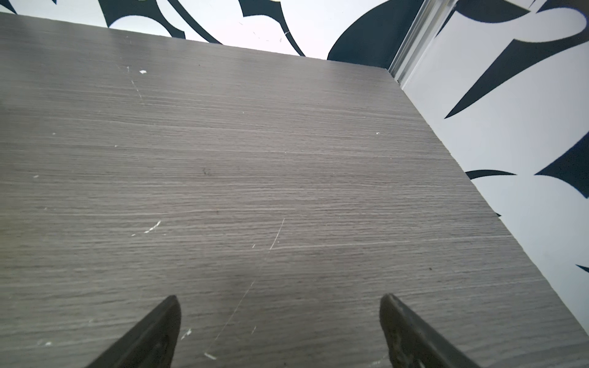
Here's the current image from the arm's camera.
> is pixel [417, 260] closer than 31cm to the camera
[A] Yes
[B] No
A
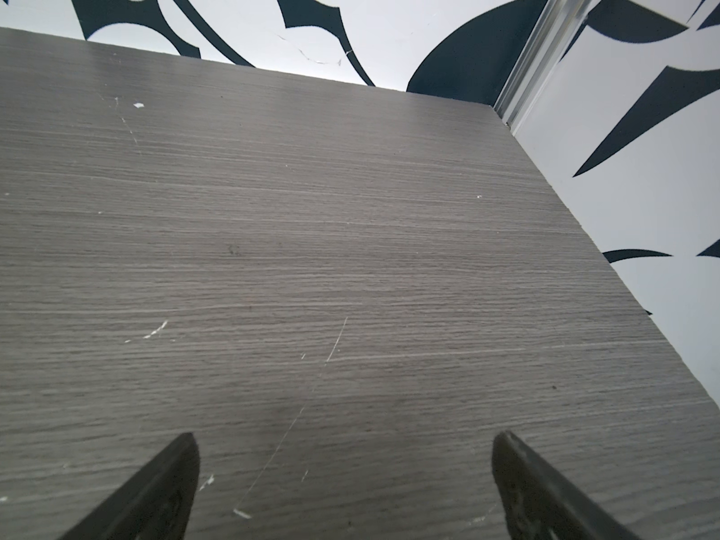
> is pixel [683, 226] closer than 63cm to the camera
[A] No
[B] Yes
B
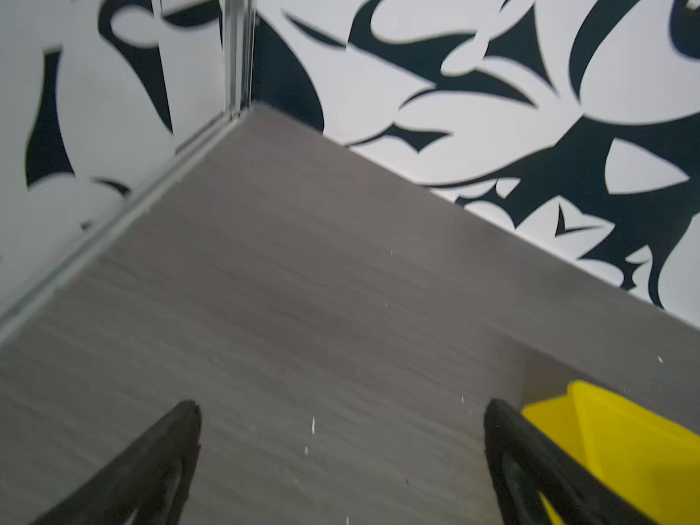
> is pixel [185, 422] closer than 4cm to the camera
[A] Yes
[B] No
B
